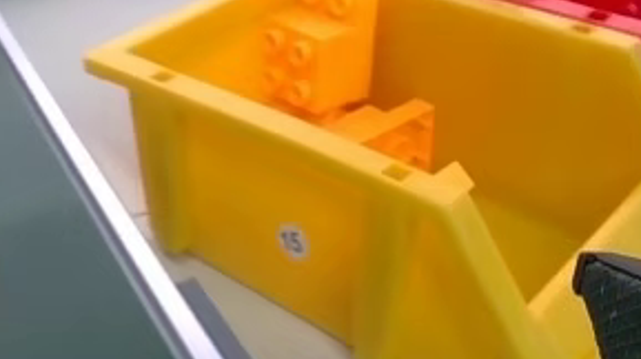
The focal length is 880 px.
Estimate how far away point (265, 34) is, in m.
0.34
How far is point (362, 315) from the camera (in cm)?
26.3
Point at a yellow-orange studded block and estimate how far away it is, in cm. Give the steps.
Pixel: (320, 38)
Edge pixels: (273, 14), (372, 25)
Size in pixels = sqrt((372 - 273)^2 + (25 - 14)^2) = 100 px
Physical size: about 3.8 cm
Depth = focal length * physical size / size in pixels = 880 * 3.8 / 100 = 33.4 cm
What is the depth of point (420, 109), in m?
0.34
